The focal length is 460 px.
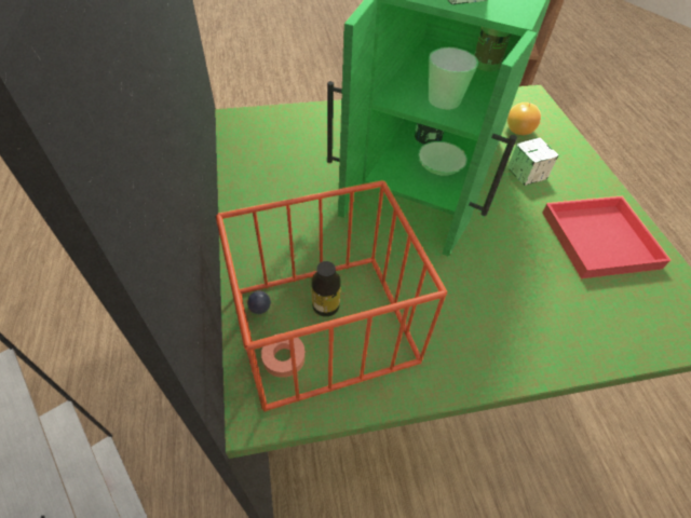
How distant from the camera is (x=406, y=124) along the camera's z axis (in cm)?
113.6

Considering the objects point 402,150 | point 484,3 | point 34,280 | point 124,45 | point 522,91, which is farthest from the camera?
point 34,280

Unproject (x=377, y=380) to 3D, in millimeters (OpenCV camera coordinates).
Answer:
(51, 192, 727)

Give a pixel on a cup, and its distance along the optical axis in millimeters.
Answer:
(447, 81), 800 millimeters

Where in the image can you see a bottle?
(325, 289)

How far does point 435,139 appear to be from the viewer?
1.068 metres

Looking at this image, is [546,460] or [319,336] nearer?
[319,336]

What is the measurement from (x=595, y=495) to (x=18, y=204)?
255.6 cm

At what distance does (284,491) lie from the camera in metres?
1.401

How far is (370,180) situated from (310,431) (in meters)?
0.546

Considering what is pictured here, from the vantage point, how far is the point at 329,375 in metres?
0.665

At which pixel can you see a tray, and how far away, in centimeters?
(604,237), 93.2 centimeters

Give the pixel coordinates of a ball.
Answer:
[258,302]

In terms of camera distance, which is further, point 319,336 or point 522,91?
point 522,91

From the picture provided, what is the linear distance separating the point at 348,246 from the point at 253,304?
0.192m

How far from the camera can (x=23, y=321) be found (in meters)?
1.734

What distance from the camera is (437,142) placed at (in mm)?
1050

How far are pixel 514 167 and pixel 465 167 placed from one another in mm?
110

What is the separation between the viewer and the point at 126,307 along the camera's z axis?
13.20 inches

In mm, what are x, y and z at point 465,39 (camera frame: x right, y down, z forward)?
(260, -473, 989)

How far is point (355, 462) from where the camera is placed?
146.0 centimetres
